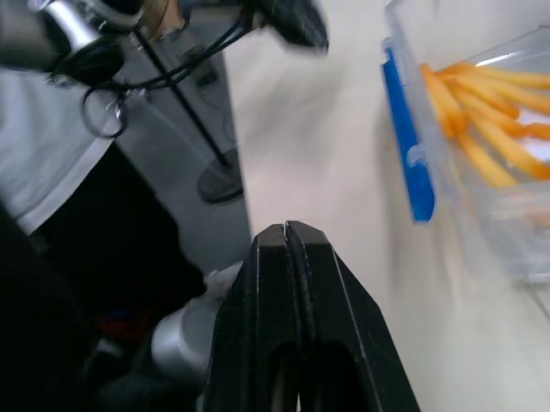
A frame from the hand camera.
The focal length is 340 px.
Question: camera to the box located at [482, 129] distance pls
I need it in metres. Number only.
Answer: 0.21

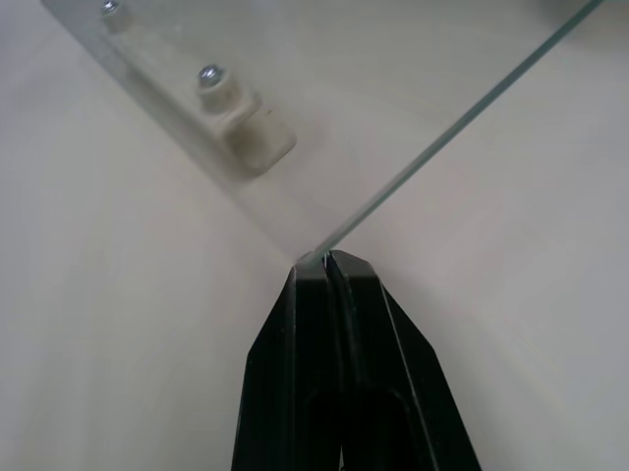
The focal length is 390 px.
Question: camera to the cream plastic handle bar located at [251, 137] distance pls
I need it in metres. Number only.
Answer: 0.12

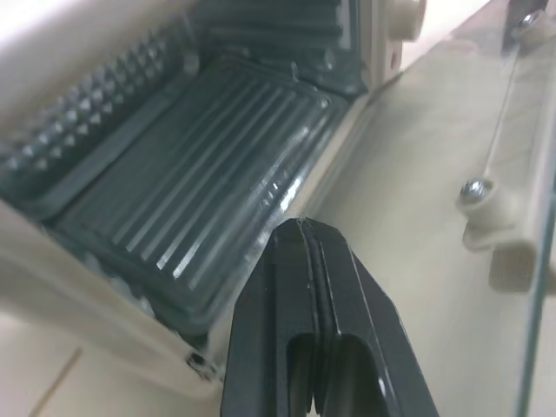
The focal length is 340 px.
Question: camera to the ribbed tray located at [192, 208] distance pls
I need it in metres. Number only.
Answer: 0.23

